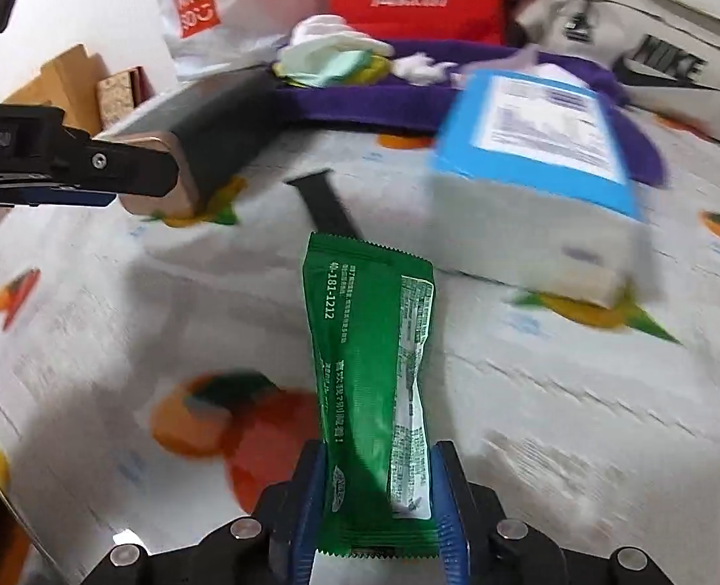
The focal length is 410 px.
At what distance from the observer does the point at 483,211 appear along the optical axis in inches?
6.09

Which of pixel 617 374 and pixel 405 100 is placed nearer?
pixel 617 374

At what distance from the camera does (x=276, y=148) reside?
1.007ft

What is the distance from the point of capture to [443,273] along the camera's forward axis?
7.34 inches

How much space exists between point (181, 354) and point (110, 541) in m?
0.09

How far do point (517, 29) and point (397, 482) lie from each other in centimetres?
54.8

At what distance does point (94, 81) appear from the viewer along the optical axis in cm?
77.1

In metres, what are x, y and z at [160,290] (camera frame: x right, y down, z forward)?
(-0.109, -0.004, 0.203)

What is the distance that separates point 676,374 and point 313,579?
16.8 cm

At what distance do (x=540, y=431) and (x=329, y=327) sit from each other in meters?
0.08

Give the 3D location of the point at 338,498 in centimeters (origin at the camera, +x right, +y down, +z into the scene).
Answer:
(-0.7, 5.8, 10.5)

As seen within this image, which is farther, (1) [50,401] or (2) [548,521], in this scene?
(1) [50,401]

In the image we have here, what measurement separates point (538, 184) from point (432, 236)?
0.172ft

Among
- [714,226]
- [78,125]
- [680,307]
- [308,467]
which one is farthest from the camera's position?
[78,125]

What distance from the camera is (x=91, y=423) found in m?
0.15

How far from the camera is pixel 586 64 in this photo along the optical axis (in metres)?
0.34

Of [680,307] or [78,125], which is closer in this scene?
[680,307]

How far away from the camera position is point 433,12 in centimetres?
41.4

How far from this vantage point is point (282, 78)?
1.116ft

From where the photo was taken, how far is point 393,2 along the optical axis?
0.42 m

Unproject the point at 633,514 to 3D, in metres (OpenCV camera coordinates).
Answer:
(0.096, 0.075, 0.102)

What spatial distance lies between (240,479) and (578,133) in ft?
0.70

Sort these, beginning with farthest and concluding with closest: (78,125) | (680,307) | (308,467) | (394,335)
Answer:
(78,125) > (680,307) > (394,335) > (308,467)
